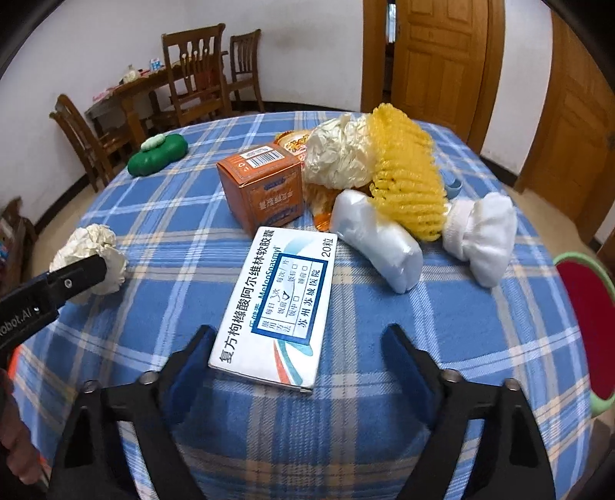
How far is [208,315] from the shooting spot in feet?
0.411

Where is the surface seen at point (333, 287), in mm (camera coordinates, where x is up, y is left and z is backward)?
(-14, -18, -133)

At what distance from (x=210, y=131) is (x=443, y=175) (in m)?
0.336

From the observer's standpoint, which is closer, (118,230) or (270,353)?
(270,353)

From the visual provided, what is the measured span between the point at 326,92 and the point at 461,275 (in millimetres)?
2026

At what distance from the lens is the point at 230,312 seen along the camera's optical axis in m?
0.107

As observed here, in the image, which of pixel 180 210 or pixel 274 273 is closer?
pixel 274 273

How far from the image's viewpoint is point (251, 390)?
9.9cm

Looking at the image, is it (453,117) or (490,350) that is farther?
(453,117)

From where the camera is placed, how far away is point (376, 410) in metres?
0.090

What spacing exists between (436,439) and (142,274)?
0.189 metres

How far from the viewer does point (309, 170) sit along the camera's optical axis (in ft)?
0.468

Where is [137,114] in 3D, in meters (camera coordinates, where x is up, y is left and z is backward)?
(0.822, 0.914, -0.883)

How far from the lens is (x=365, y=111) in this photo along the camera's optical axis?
1546 millimetres

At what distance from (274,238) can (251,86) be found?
2427mm

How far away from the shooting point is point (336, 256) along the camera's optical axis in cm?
14.6

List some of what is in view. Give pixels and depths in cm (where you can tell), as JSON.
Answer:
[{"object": "orange cardboard carton", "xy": [263, 189], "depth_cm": 13.8}, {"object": "yellow foam fruit net", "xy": [408, 173]}, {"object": "bundled white cloth", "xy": [481, 235], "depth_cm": 10.9}, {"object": "white plastic-wrapped packet", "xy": [377, 239], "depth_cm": 11.7}]

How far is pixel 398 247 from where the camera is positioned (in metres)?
0.107
